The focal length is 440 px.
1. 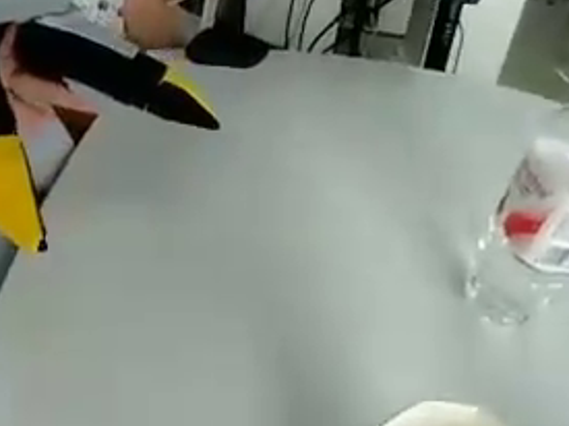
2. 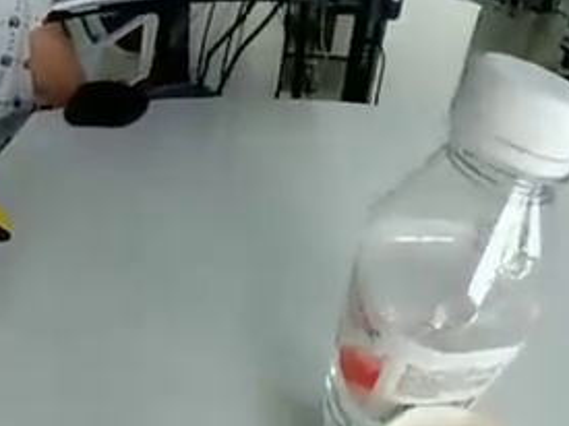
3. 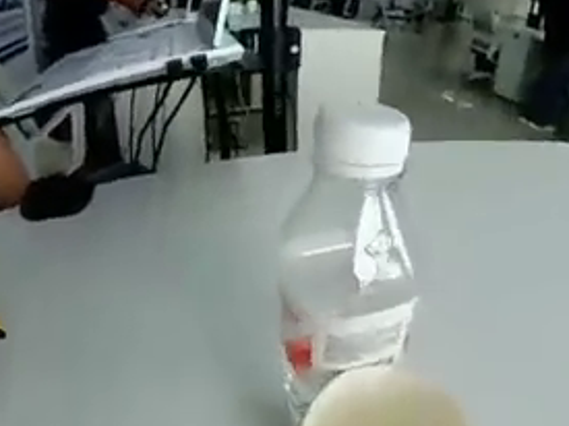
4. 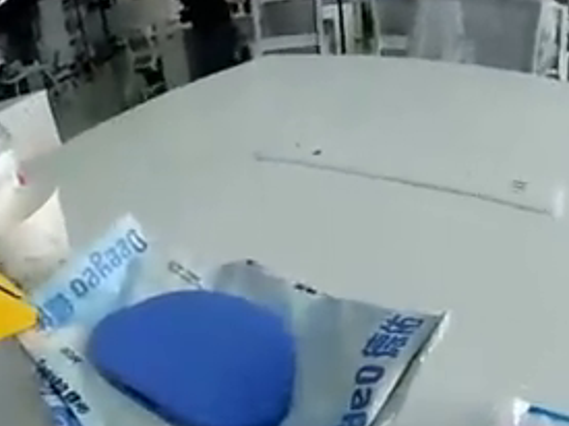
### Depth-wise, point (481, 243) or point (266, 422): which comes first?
point (266, 422)

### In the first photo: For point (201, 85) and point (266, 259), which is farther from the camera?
point (201, 85)

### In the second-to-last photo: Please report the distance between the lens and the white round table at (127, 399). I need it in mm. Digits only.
245

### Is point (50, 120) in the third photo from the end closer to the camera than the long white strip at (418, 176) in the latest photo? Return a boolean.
False

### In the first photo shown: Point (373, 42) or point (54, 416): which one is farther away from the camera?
point (373, 42)

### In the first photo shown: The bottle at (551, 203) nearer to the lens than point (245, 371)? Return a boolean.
True

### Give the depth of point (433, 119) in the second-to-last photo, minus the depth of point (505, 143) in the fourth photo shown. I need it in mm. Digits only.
2496

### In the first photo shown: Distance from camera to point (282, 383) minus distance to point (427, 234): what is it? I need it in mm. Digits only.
-89

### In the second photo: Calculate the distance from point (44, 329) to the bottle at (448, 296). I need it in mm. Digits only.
228

